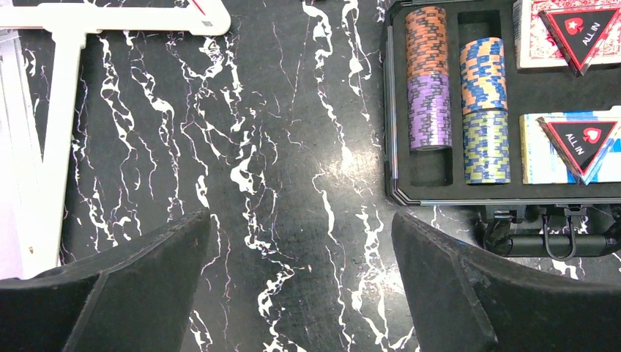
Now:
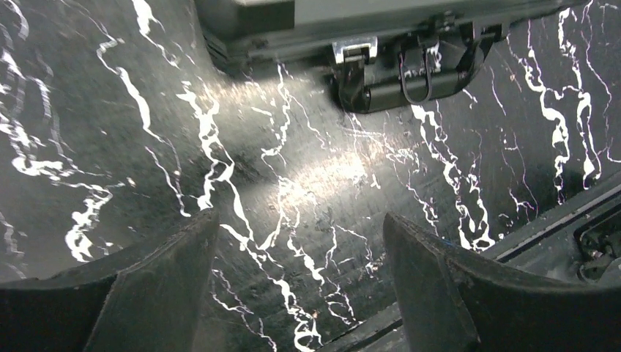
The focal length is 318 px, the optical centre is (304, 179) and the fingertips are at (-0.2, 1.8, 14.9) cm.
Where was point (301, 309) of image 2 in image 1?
out of view
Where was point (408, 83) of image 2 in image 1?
[552, 239]
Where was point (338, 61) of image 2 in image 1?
[489, 218]
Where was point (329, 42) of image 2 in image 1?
[481, 204]
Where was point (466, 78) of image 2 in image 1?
[615, 244]
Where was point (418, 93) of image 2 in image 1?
[561, 249]
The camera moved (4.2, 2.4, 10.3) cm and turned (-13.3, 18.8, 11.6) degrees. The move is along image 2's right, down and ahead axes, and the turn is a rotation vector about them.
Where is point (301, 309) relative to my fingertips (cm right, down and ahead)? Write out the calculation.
In image 1: out of view, so can't triangulate
Depth by eye ≈ 31.5 cm
Right of the camera = (x - centre x) * depth / focal length = (301 - 304) * 31.5 / 318 = -0.3 cm
Down from the camera = (y - centre y) * depth / focal length = (309 - 179) * 31.5 / 318 = 12.9 cm
Offset = (right, down, depth) - fingertips = (-0.3, 12.9, 31.5) - (-0.2, 1.8, 14.9) = (-0.1, 11.1, 16.6) cm
Would closing now pinch that exact spot? no
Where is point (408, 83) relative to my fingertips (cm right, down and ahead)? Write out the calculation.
In image 1: (552, 239)
Lens distortion: small
Corrected for the turn = (552, 239) rotated by (13.3, -18.8, -11.6) degrees = (413, 128)
Disparity in y = 128 - 83 = 45 px
Pixels from centre = 128 - 179 = -51 px
Depth = (focal length * move down - pixels from centre * move ahead) / disparity = (318 * 2.4 - (-51) * 10.3) / 45 = (763.2 - (-525.3)) / 45 = 1288.5 / 45 = 28.6 cm
Right of the camera = (x - centre x) * depth / focal length = (408 - 304) * 28.6 / 318 = 9.4 cm
Down from the camera = (y - centre y) * depth / focal length = (83 - 179) * 28.6 / 318 = -8.6 cm
Offset = (right, down, depth) - fingertips = (9.4, -8.6, 28.6) - (-0.2, 1.8, 14.9) = (9.6, -10.4, 13.7) cm
Would closing now pinch that exact spot? no
